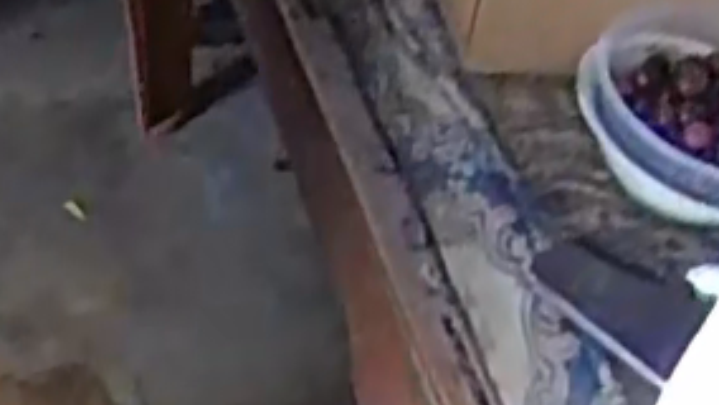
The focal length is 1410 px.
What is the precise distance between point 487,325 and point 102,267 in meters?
0.494

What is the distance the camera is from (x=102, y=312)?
1.216 m

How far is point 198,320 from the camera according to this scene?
123.5 centimetres

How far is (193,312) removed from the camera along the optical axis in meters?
1.239

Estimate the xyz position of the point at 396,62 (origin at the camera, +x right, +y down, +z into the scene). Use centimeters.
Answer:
(2.5, -9.8, 99.3)

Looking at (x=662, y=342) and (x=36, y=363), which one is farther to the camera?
(x=36, y=363)

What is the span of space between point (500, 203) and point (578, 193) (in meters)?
0.054

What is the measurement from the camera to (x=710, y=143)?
91.2cm

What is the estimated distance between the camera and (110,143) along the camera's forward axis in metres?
1.585

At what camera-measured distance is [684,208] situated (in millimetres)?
879

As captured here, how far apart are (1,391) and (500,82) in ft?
1.647

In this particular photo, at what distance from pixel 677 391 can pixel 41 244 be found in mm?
984

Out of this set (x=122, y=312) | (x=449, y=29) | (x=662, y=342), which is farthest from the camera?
(x=122, y=312)

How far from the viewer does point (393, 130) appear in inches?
38.54

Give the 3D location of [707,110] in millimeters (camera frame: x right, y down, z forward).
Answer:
(224, -59, 926)

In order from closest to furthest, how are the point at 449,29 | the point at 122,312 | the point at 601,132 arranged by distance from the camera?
the point at 601,132, the point at 449,29, the point at 122,312

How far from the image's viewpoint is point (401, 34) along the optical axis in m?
1.016

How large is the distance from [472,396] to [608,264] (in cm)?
11.3

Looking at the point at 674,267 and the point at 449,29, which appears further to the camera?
the point at 449,29

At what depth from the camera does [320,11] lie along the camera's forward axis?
113.0 cm

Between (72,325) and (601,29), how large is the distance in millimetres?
535

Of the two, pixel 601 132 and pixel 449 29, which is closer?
pixel 601 132

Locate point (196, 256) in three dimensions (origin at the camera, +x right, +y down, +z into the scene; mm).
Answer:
(-147, 49, 1272)
